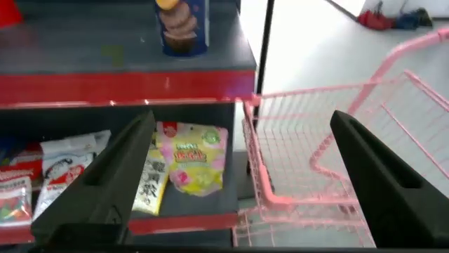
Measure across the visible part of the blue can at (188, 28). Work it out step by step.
Actual span ≈ 6.0 cm
Endpoints: (161, 28), (209, 28)
Span in pixels = 209 - 161 = 48 px
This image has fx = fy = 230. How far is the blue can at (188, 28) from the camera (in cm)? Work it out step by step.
Depth = focal length · actual span / span in pixels = 230 · 6.0 / 48 = 28.8 cm
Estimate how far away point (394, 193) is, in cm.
8.0
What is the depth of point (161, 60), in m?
0.302
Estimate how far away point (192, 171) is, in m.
0.585
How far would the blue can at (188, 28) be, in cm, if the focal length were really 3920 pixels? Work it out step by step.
Depth = focal length · actual span / span in pixels = 3920 · 6.0 / 48 = 490.0 cm
